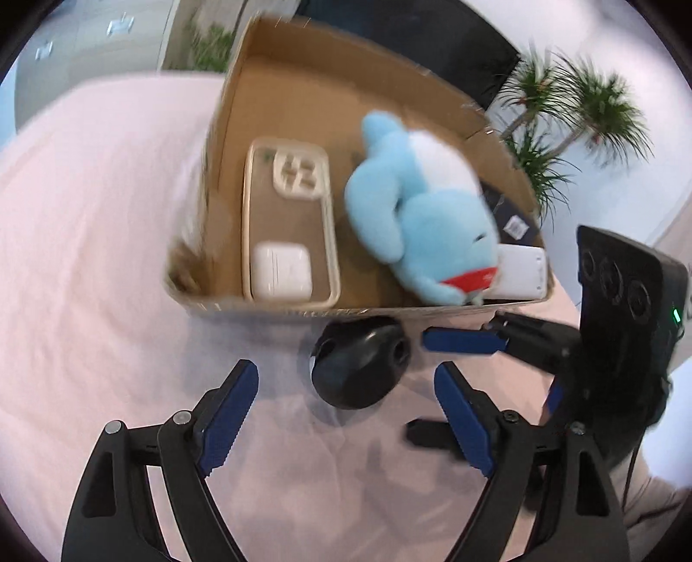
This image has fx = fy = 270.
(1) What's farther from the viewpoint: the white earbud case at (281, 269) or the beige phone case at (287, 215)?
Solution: That would be the beige phone case.
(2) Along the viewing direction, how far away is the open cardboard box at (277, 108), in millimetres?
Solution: The camera is 226 millimetres from the open cardboard box at (277, 108).
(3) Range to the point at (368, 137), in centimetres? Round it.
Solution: It's about 22 centimetres away.
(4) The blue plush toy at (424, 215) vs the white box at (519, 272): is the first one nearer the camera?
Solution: Yes
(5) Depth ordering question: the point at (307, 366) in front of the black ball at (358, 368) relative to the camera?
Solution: No
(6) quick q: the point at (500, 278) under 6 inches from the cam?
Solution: No
